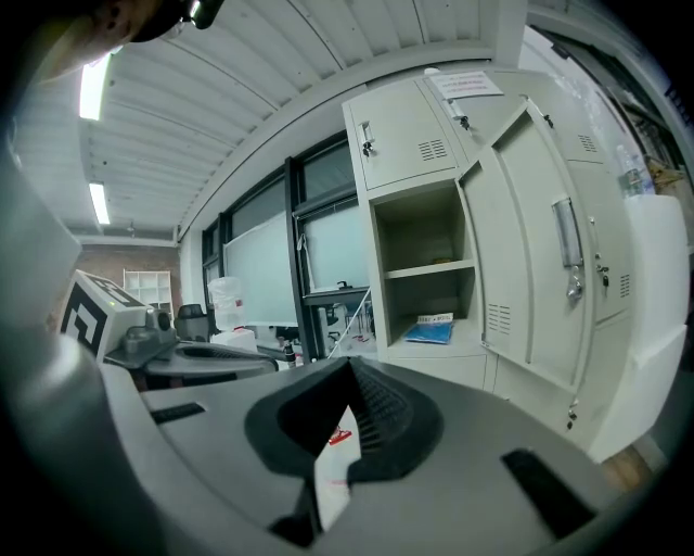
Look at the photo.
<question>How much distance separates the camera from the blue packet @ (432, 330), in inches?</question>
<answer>18.4 inches</answer>
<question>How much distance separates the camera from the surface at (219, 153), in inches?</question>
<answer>56.3 inches</answer>
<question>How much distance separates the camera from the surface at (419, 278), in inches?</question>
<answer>30.4 inches</answer>
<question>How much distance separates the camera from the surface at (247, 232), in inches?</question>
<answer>78.5 inches</answer>
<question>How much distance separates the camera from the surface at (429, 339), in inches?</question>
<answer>16.0 inches</answer>
